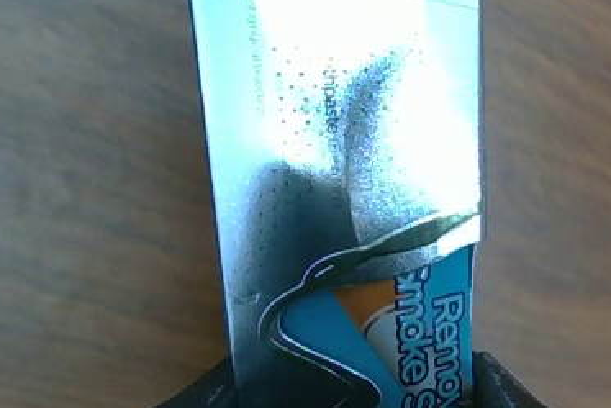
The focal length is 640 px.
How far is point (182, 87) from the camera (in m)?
0.142
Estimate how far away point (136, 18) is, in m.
0.136
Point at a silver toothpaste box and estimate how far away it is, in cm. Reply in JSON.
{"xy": [336, 9], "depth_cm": 9.8}
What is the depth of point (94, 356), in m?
0.151
